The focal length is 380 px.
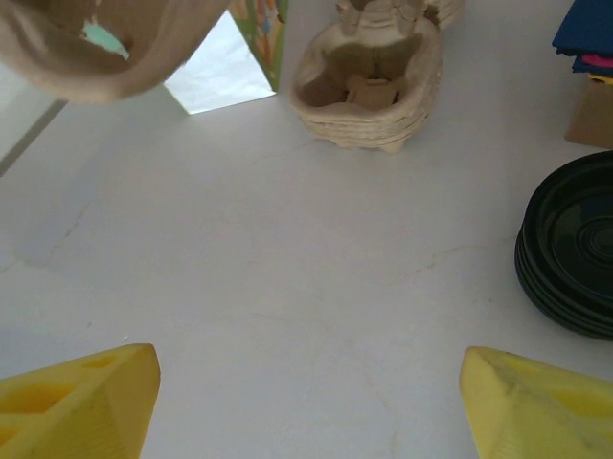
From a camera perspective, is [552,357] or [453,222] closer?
[552,357]

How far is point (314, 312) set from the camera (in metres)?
0.281

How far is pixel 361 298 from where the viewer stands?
0.895 feet

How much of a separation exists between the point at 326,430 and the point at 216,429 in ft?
0.267

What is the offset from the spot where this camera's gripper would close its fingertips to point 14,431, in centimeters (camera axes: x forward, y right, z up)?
(-3.6, -4.6, 0.2)

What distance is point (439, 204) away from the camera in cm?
28.3

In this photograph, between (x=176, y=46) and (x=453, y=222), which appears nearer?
(x=176, y=46)

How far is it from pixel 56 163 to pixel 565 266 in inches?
21.69

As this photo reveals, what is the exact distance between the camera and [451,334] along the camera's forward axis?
0.797ft

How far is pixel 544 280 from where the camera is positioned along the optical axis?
0.187 metres

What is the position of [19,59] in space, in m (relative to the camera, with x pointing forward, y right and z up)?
(0.111, -0.085, 0.051)

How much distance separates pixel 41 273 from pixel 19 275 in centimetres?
3.3

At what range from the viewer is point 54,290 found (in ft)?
1.258

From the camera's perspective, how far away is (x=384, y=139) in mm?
270

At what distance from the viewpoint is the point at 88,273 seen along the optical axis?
0.377m

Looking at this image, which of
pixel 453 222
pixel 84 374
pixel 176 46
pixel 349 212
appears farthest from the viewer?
pixel 349 212

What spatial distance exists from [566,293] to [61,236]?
0.463 meters

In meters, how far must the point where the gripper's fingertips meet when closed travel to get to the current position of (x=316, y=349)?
0.182

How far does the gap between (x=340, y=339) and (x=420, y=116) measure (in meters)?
0.169

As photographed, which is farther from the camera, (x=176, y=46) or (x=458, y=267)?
(x=458, y=267)

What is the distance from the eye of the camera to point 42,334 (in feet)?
1.191

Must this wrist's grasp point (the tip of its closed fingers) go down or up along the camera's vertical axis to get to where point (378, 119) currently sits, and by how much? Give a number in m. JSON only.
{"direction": "up", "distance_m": 0.108}

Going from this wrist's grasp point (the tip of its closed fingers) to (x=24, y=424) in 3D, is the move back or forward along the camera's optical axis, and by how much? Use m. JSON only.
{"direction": "back", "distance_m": 0.035}

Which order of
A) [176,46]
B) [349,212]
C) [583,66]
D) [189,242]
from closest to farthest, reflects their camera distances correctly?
[176,46] < [583,66] < [349,212] < [189,242]

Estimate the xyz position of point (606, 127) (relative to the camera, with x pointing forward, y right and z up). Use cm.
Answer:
(24.5, 19.8, 6.7)

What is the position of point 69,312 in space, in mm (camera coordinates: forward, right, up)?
(363, -229, -81)

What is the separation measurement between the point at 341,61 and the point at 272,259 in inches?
6.94
